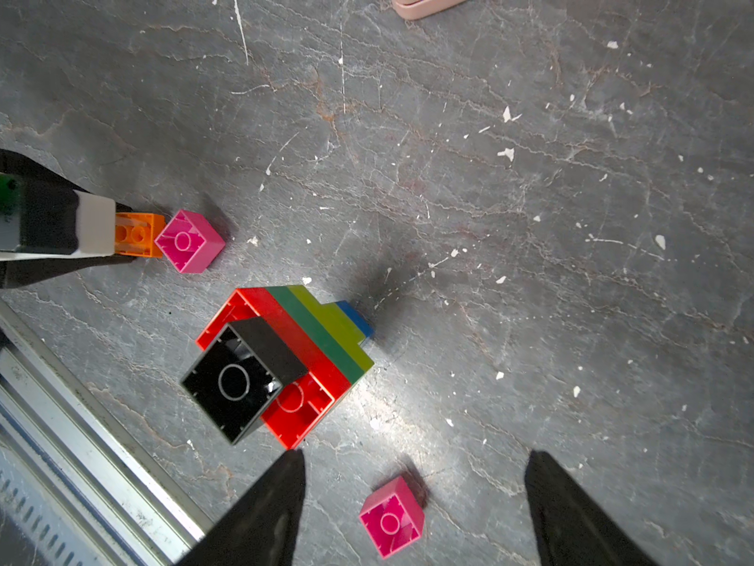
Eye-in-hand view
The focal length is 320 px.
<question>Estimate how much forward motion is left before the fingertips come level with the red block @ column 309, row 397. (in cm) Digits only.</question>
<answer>3.9</answer>
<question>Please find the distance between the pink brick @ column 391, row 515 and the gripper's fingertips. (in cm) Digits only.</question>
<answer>15.5</answer>
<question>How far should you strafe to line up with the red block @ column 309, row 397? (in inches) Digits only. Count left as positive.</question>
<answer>1.9</answer>
